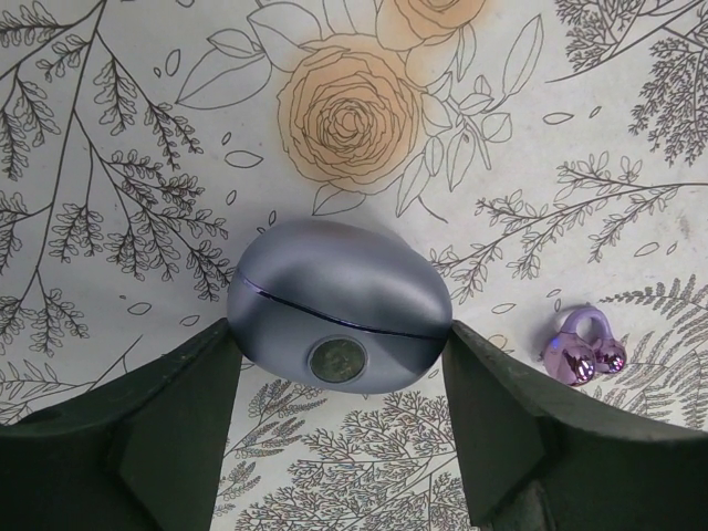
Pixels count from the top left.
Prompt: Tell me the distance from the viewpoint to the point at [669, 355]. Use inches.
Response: 7.2 inches

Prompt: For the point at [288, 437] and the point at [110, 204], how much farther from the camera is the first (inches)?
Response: 1.8 inches

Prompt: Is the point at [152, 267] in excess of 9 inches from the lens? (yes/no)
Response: No

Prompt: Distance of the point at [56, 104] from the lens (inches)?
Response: 4.6 inches

